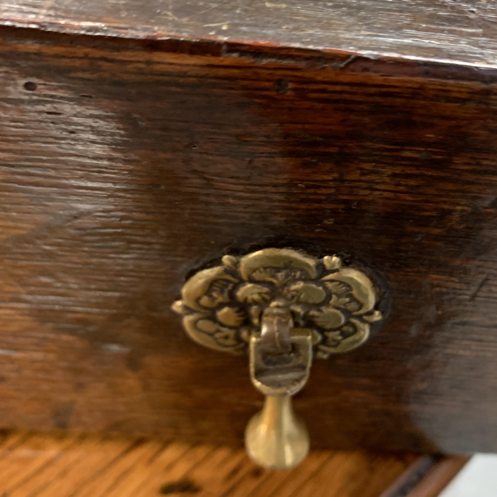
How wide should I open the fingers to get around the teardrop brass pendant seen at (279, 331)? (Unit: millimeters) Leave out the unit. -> 43
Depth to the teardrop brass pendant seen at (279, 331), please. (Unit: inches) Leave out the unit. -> 7.0
